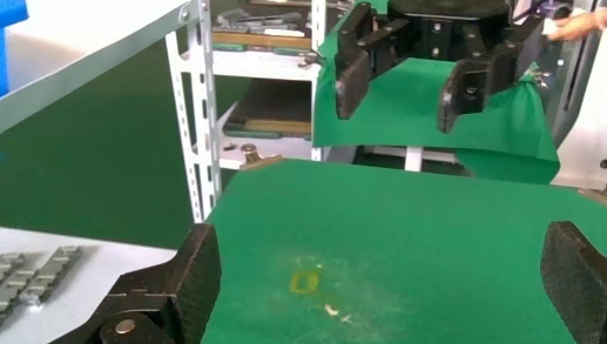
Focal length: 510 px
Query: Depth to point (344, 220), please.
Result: 677 mm
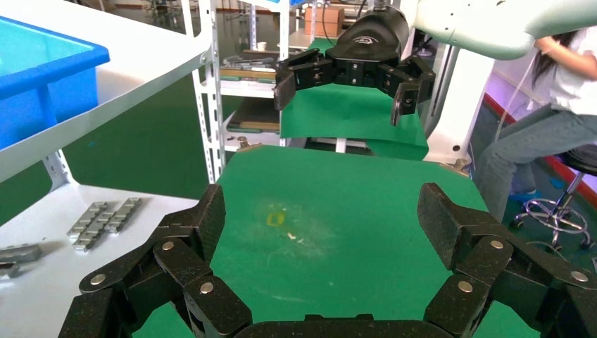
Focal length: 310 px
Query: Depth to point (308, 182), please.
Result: 681 mm
